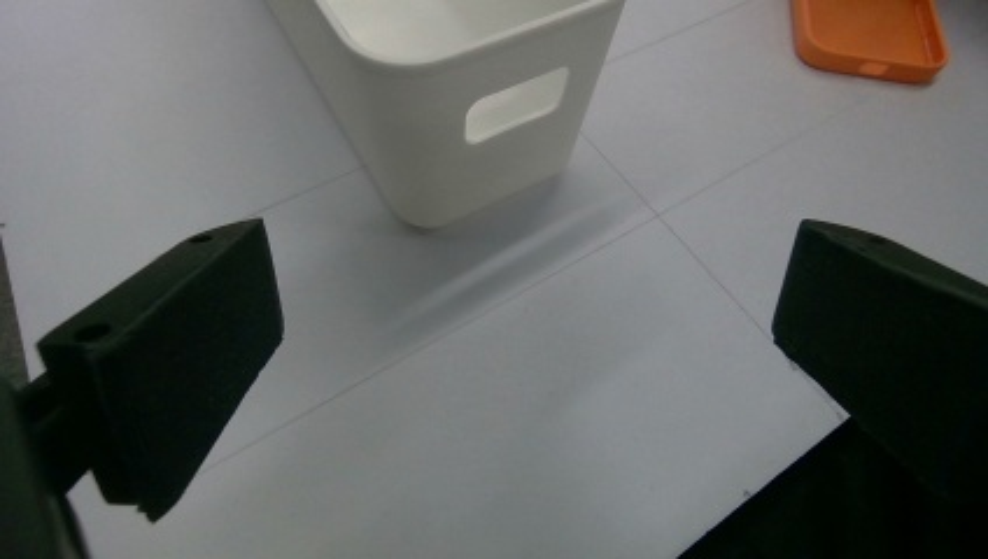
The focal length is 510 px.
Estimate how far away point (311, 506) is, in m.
0.164
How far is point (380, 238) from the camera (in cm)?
21.4
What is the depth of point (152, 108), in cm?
24.4
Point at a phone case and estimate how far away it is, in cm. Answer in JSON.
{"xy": [867, 36], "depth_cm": 28.8}
